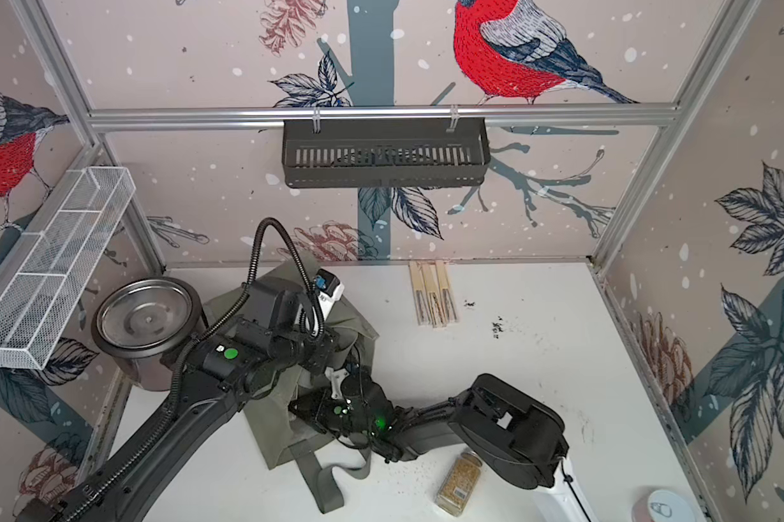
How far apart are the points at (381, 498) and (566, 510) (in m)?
0.35
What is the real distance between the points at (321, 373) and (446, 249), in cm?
69.0
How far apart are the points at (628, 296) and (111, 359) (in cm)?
117.9
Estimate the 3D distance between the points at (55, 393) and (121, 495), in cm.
57.4
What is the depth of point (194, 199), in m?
1.12
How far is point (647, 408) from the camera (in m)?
0.96
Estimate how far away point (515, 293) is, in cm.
116.9
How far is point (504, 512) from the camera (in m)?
0.83
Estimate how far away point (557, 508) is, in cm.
58.5
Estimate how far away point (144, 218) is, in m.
1.16
